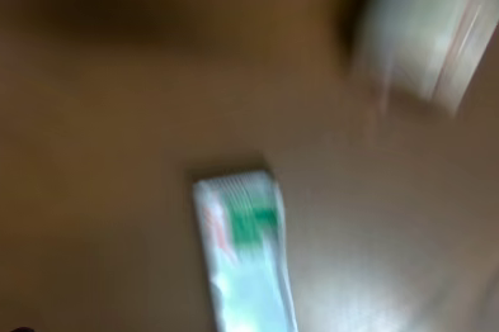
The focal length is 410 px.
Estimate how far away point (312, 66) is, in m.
0.270
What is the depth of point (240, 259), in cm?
27.5
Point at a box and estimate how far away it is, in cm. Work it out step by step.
Location: (246, 275)
Edge pixels: (209, 284), (288, 270)
Apparent size = √((288 − 209)² + (284 − 270)²) = 80 px
Physical size ≈ 5.5 cm
Depth = focal length × physical size / apparent size = 410 × 5.5 / 80 = 28.2 cm
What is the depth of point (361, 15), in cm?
26.6
